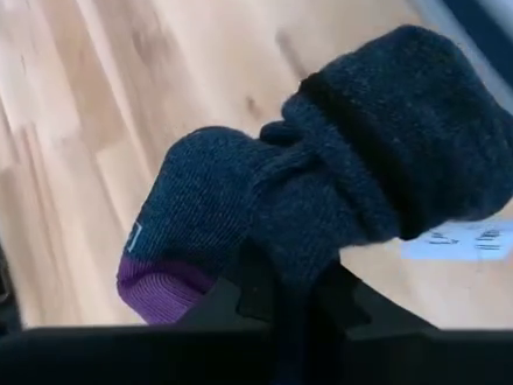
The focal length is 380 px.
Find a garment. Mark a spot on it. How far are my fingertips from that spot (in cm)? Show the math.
Where the fingertips would meet: at (281, 247), depth ≈ 10.9 cm
Garment: at (396, 154), depth ≈ 8.8 cm
Forward = object depth - fingertip depth = 8.8 - 10.9 = -2.1 cm
Right of the fingertips ≈ 2.5 cm
Down from the fingertips ≈ -2.5 cm
Total distance = √(forward² + right² + down²) = √((-2.1)² + 2.5² + (-2.5)²) = 4.1 cm
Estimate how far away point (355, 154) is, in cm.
8.8
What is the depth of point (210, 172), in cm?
10.2
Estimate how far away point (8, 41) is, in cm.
45.8
